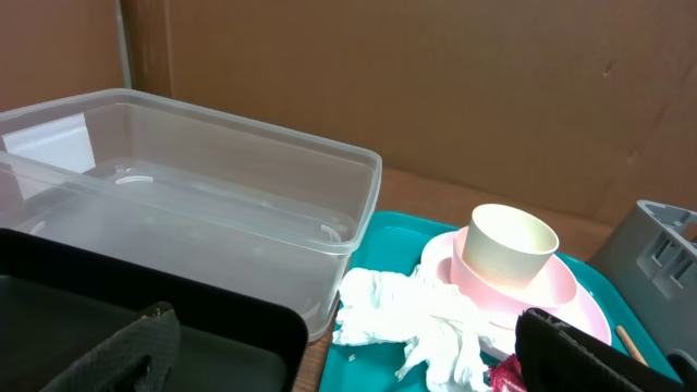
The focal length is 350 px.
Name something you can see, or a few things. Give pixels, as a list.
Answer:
- tub [219,207]

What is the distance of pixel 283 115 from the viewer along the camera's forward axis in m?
0.633

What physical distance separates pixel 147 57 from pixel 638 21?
77.9 centimetres

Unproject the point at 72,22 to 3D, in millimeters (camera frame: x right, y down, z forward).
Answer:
(-450, -284, 567)

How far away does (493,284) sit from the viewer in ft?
1.027

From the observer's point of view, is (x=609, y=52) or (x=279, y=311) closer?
(x=279, y=311)

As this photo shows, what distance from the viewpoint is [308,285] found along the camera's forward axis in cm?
27.3

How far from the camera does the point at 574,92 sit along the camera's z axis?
0.514m

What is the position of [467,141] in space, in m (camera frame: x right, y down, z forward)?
(0.193, -0.093, 0.580)

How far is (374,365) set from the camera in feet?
0.906

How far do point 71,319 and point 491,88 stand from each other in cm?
56.6

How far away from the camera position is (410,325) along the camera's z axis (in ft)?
0.874

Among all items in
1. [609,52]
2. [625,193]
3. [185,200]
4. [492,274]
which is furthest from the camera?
[625,193]

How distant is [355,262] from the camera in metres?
0.362

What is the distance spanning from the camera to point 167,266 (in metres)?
0.305

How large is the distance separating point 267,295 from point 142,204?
12.0 cm

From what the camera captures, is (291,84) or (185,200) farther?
(291,84)

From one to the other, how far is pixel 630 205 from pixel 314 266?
0.581m
